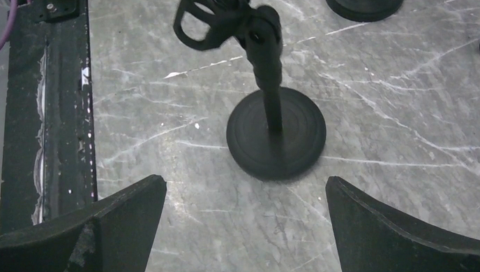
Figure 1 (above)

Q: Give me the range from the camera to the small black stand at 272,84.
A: ~0.234 m
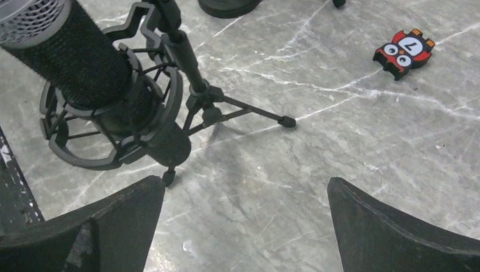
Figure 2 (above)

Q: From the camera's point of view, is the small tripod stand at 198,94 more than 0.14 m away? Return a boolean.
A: true
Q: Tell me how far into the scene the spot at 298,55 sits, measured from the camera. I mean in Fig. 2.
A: ~0.437 m
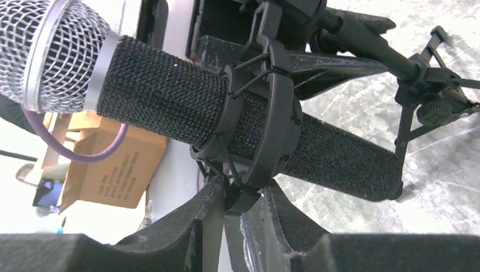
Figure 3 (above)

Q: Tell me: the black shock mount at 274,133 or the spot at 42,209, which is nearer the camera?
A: the black shock mount at 274,133
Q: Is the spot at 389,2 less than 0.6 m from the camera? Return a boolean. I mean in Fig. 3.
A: true
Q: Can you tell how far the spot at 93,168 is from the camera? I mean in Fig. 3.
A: ~1.032 m
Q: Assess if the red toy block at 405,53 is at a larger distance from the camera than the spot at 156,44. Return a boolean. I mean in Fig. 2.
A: true
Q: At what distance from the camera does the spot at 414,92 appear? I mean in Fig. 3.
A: ~0.222 m
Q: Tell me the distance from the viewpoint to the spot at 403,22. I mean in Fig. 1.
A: ~0.403 m
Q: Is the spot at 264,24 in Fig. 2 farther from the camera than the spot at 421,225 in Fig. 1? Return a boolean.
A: true
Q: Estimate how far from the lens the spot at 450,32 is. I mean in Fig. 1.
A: ~0.387 m
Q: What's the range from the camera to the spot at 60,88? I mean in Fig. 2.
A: ~0.163 m
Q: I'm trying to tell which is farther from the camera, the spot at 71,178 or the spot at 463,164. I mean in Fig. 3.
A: the spot at 71,178
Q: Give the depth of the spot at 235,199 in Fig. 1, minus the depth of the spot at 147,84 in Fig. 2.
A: 0.147 m
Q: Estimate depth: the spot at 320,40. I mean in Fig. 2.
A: ~0.443 m
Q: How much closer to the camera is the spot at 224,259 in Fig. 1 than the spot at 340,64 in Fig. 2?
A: 0.104 m
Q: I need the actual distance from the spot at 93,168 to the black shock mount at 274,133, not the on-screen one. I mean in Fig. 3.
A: ~1.039 m
